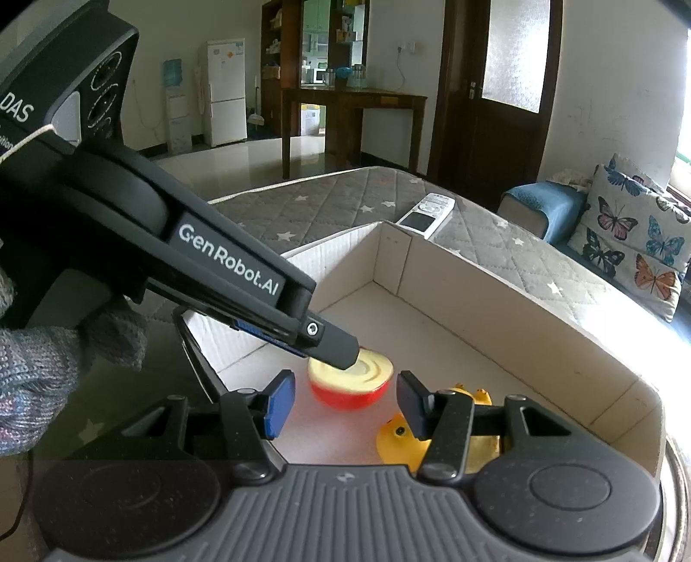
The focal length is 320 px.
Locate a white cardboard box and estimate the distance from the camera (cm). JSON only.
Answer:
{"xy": [497, 303], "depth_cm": 22.4}

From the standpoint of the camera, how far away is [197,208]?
2.57 inches

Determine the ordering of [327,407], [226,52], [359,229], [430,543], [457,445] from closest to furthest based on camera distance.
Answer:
[430,543]
[457,445]
[327,407]
[359,229]
[226,52]

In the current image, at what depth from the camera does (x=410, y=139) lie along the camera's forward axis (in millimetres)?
2293

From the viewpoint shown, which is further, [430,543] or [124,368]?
[124,368]

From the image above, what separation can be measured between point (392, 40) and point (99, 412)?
286.9 cm

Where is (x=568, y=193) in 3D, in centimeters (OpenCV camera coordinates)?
(99.4, -47.1, 112.1)

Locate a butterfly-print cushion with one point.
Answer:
(635, 241)

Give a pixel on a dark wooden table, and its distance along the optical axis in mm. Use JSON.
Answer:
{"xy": [345, 117], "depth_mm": 2555}

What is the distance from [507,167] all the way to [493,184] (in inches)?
6.83

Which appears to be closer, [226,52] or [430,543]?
[430,543]

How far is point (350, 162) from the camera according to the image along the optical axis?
2876 mm

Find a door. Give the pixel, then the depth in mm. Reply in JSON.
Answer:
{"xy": [487, 87], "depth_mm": 1841}

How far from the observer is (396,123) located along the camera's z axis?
232.8cm

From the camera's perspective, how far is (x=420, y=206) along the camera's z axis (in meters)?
0.479

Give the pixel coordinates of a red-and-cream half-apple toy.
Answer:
(350, 384)

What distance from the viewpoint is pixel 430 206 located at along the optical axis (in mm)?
487

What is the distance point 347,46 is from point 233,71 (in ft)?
5.133

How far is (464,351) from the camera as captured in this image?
26.1 cm

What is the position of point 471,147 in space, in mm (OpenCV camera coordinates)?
(931, -1122, 2064)

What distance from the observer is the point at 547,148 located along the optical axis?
1464 mm

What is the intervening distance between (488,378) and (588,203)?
56.29 inches

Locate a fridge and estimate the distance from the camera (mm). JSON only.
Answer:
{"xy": [223, 93], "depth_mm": 3193}
